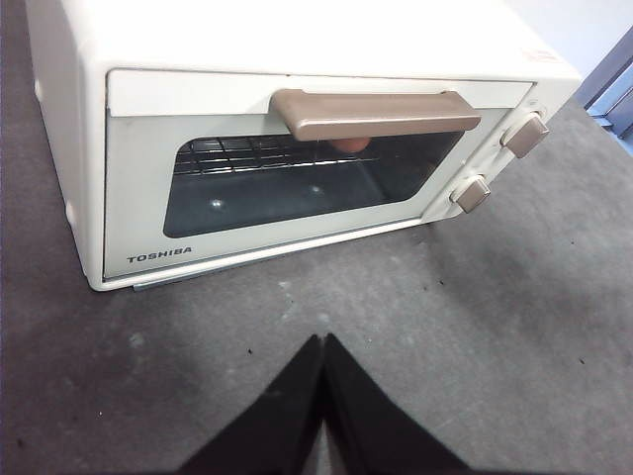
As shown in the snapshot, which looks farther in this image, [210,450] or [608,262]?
[608,262]

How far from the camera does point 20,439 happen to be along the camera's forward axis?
0.841 ft

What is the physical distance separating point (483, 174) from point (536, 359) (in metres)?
0.191

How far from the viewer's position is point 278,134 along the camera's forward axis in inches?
9.95

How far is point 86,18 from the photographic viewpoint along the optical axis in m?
0.178

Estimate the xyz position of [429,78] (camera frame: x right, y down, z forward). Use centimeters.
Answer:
(6.3, -9.5, 27.0)

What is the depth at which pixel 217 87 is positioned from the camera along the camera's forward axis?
204 millimetres

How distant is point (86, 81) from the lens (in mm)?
177

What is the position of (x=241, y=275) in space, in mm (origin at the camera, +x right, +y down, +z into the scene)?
(-69, 32, 379)

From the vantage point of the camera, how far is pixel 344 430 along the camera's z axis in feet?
0.252

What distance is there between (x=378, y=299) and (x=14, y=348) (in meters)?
0.281

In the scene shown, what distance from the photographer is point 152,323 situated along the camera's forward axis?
0.327 m

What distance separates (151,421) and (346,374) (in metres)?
0.242

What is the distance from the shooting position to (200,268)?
333 mm

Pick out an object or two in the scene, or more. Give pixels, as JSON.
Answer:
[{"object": "wire rack", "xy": [229, 152]}]

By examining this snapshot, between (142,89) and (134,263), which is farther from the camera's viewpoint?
(134,263)

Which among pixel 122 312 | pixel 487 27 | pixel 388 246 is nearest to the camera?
pixel 122 312

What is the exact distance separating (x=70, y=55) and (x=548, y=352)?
0.472 meters
